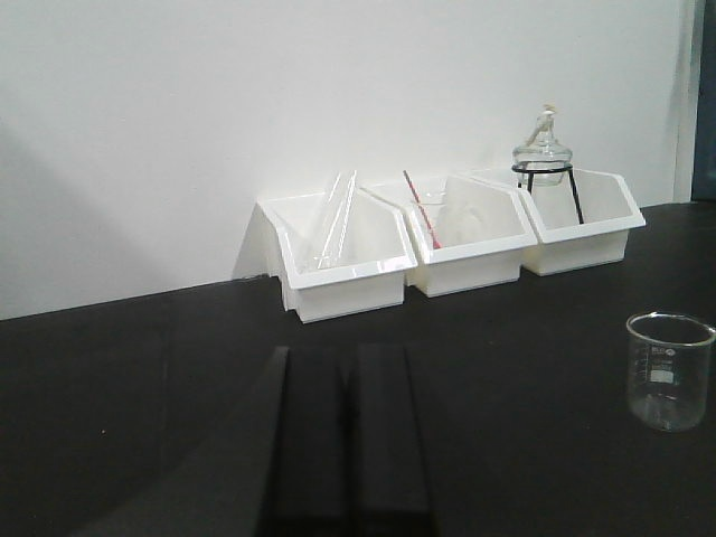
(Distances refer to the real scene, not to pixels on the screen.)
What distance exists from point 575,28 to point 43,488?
91.9cm

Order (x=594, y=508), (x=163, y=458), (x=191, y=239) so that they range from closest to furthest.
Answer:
(x=594, y=508) → (x=163, y=458) → (x=191, y=239)

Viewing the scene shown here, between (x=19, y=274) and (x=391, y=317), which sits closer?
(x=391, y=317)

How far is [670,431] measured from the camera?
406 mm

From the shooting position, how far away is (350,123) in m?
0.817

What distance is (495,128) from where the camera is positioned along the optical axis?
888 millimetres

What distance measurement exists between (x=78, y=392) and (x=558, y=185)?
688mm

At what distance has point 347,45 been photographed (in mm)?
787

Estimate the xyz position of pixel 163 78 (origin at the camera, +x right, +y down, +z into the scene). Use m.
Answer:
(-0.239, -0.217, 0.729)

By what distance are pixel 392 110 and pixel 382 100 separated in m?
0.022

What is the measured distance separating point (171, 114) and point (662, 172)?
0.849m

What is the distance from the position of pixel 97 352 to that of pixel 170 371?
115mm

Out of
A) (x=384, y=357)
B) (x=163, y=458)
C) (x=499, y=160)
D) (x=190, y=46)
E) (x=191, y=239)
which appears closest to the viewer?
(x=384, y=357)

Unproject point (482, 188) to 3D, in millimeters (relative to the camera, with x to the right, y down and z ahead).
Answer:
(191, -78, 771)

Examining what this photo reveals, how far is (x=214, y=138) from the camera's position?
766 mm

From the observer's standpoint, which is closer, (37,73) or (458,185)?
(37,73)

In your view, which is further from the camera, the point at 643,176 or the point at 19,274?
the point at 643,176

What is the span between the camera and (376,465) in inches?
3.10

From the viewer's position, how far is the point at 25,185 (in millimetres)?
713

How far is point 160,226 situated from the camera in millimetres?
775

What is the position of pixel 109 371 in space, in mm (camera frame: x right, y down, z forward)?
(-244, 132, 573)

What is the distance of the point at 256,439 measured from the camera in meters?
0.082

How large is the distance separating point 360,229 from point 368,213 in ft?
0.121
